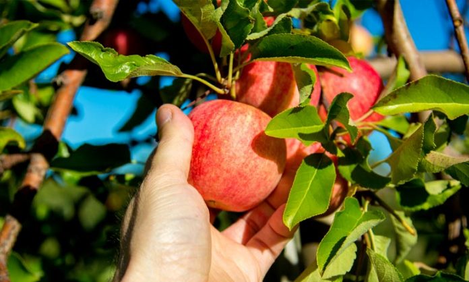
What's the physical length of the green leaf near (123,63) in cm?
7.1
I'm curious how wide the ripe apple near (234,155) is. Report lengths in cm.
7.6
How far is the ripe apple near (234,155) from where the picture was taken in cm?
50.0
